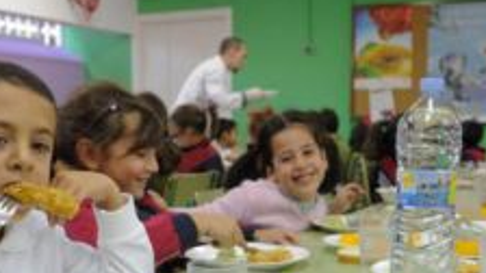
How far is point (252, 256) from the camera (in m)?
1.84
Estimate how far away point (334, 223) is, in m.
2.50
